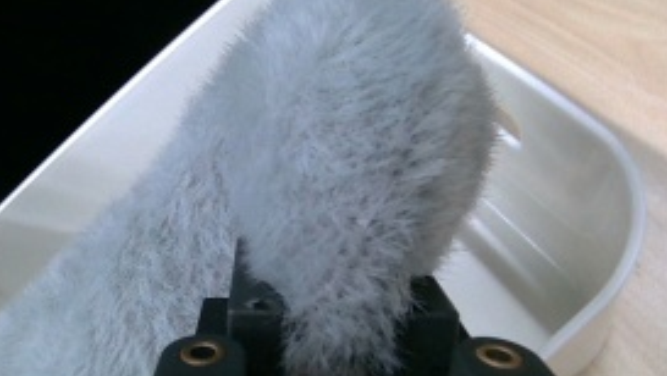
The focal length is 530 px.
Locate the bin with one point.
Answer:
[592, 230]

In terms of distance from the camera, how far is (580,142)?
154 millimetres

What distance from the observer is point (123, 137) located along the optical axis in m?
0.255

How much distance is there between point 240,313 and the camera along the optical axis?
0.248 ft

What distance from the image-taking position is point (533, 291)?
0.224 m

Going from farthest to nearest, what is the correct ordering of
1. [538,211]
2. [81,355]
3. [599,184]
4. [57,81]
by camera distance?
[57,81]
[538,211]
[599,184]
[81,355]

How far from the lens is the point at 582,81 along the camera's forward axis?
0.265 m

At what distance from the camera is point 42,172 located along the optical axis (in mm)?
244

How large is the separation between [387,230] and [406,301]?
0.037 feet

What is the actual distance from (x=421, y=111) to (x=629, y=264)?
0.236ft

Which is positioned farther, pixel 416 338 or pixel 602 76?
pixel 602 76

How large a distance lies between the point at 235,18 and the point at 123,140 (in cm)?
8.0

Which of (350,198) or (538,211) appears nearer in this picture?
(350,198)

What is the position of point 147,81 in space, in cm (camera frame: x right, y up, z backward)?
(-8.8, 5.0, -24.6)

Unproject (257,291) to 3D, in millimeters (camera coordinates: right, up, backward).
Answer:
(-12, -16, -82)

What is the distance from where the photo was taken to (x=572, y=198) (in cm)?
18.3

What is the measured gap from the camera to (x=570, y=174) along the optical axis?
173 mm

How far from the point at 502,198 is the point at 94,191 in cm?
19.7
